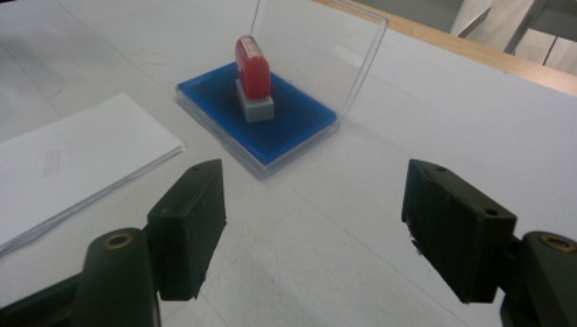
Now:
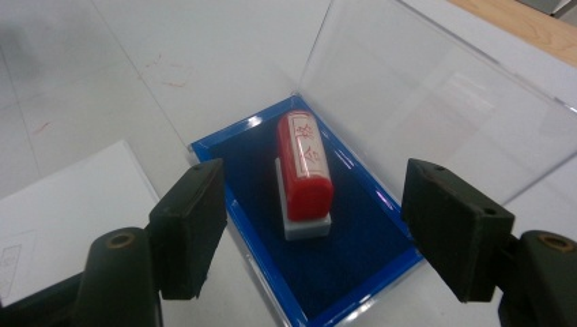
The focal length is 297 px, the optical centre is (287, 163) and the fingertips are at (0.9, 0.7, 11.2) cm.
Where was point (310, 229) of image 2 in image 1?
[261, 108]
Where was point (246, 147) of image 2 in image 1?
[217, 85]
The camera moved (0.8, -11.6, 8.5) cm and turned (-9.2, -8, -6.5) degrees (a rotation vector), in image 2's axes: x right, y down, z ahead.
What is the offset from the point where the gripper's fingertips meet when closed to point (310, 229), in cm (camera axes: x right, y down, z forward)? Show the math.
Match in image 1: (261, 108)
Lens distortion: small
With the camera's turn undone = (261, 108) rotated by (9.2, 8, 6.5) degrees = (312, 56)
Shift in y = 56 - 229 = -173 px
Pixels from centre = 56 - 163 = -107 px
Depth = (focal length · move down - pixels from centre · move ahead) / shift = (297 · (-11.6) - (-107) · 8.5) / (-173) = (-3445.2 - (-909.5)) / (-173) = -2535.7 / (-173) = 14.7 cm
Right of the camera = (x - centre x) · depth / focal length = (310 - 287) · 14.7 / 297 = 1.1 cm
Down from the camera = (y - centre y) · depth / focal length = (229 - 163) · 14.7 / 297 = 3.3 cm
Offset = (right, down, depth) - fingertips = (1.1, 3.3, 14.7) - (0.9, 0.7, 11.2) = (0.2, 2.6, 3.5) cm
Between the fingers? no
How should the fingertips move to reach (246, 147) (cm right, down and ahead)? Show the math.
Match in image 1: (217, 85)
Lens distortion: small
With the camera's turn undone = (217, 85) rotated by (9.2, 8, 6.5) degrees = (269, 28)
Shift in y = 28 - 147 = -119 px
Pixels from centre = 28 - 163 = -135 px
Depth = (focal length · move down - pixels from centre · move ahead) / shift = (297 · (-11.6) - (-135) · 8.5) / (-119) = (-3445.2 - (-1147.5)) / (-119) = -2297.7 / (-119) = 19.3 cm
Right of the camera = (x - centre x) · depth / focal length = (246 - 287) · 19.3 / 297 = -2.7 cm
Down from the camera = (y - centre y) · depth / focal length = (147 - 163) · 19.3 / 297 = -1.0 cm
Offset = (right, down, depth) - fingertips = (-2.7, -1.0, 19.3) - (0.9, 0.7, 11.2) = (-3.6, -1.7, 8.1) cm
Between the fingers? no
